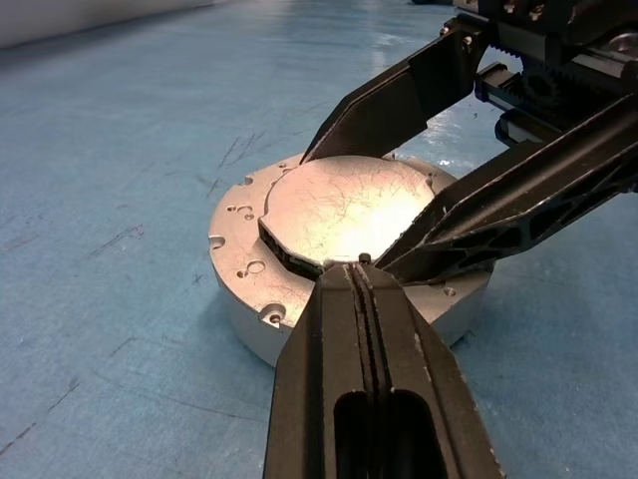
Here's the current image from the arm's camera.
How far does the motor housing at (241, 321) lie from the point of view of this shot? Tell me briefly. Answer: In this image, the depth of the motor housing at (241, 321) is roughly 11.4 centimeters.
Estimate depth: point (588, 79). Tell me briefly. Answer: Along the camera's viewing axis, point (588, 79) is 10.4 centimeters out.
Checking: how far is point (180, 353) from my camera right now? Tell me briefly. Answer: Measured from the camera, point (180, 353) is 13.0 centimeters away.
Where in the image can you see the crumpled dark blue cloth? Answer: No crumpled dark blue cloth in view, so I can't say.
